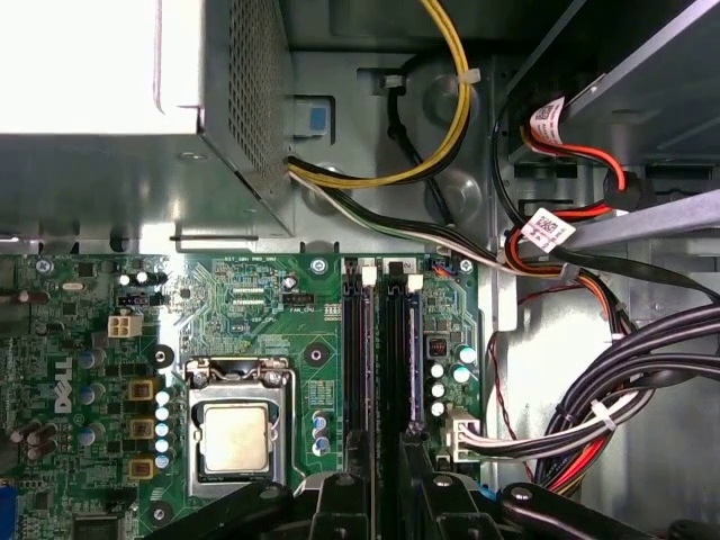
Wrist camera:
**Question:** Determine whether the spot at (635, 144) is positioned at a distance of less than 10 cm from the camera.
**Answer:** no

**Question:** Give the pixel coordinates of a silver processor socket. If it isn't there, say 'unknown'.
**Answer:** (236, 433)

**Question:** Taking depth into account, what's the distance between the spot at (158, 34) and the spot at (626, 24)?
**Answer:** about 13.5 cm

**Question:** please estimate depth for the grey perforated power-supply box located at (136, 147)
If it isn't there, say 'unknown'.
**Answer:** about 8.6 cm

